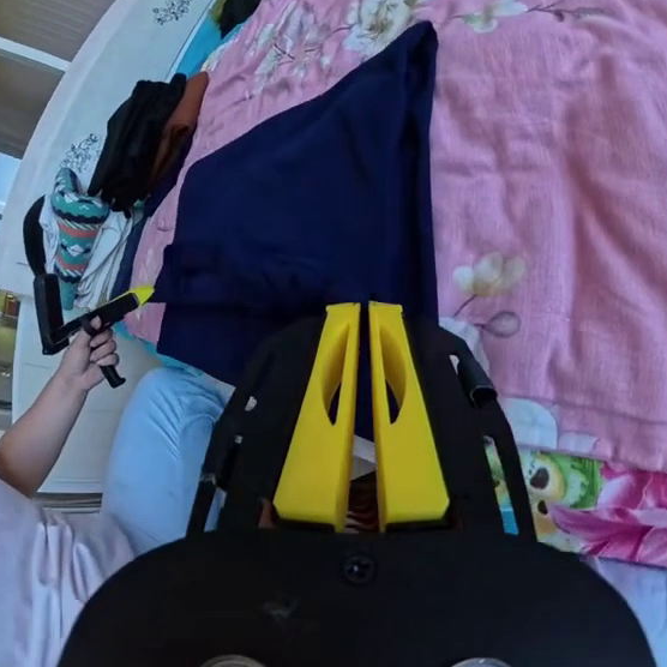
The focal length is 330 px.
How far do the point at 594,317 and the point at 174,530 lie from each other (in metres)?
0.507

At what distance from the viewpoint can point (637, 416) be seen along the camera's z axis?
116 millimetres

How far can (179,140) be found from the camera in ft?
2.199

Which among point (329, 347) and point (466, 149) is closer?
point (329, 347)

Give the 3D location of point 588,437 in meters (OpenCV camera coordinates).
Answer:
(0.126, 0.055, 0.135)

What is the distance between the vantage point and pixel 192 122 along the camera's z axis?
0.667m

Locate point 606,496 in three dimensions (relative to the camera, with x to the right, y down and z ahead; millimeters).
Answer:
(140, 89, 129)

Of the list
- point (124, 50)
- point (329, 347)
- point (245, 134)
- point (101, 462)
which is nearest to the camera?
point (329, 347)

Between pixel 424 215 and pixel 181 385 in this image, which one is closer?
pixel 424 215

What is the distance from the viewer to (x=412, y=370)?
8.8 cm

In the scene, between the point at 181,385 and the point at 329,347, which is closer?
the point at 329,347

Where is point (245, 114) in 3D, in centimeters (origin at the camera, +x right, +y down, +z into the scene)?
(-15.4, -35.9, 47.9)

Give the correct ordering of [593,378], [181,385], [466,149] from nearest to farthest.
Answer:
1. [593,378]
2. [466,149]
3. [181,385]

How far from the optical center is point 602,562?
5.30 inches

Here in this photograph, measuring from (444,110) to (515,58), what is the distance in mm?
66

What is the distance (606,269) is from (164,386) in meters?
0.640

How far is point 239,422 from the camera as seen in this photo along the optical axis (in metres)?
0.079

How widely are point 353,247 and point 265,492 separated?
0.198m

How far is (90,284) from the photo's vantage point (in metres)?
0.847

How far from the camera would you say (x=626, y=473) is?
122 millimetres

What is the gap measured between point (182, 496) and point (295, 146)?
481mm

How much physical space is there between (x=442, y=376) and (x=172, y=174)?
85.5cm

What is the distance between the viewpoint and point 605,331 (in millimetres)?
127
